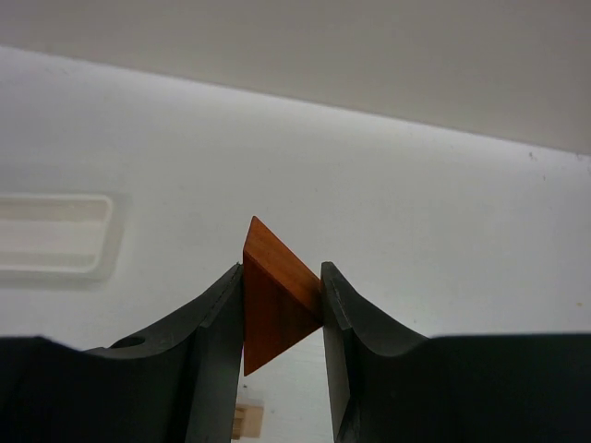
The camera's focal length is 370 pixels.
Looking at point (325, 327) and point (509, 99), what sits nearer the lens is point (325, 327).
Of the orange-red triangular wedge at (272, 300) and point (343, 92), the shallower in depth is the orange-red triangular wedge at (272, 300).
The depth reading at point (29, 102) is 570 millimetres.
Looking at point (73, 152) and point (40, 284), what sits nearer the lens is point (40, 284).
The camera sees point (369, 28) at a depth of 461 millimetres.
